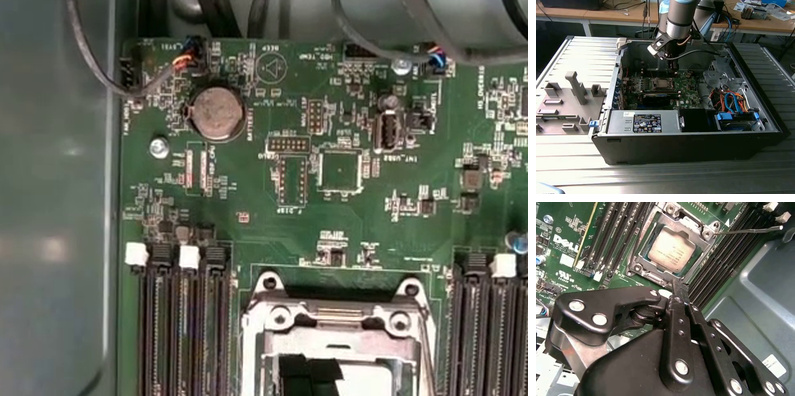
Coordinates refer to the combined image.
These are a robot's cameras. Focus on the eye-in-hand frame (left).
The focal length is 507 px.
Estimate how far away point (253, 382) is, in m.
0.202
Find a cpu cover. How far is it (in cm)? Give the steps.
Position in the image: (336, 318)
Opposite edges: (240, 346), (432, 356)
Size in pixels = √((432 − 240)² + (356 − 346)²) = 192 px
Actual size ≈ 7.5 cm
Distance from the camera = focal length × actual size / size in pixels = 507 × 7.5 / 192 = 19.8 cm
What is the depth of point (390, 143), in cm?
18.4
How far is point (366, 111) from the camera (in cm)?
19.7
